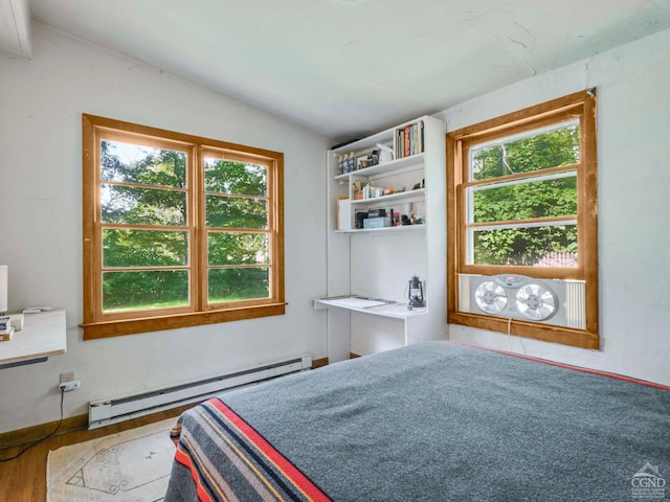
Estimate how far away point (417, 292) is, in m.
3.04
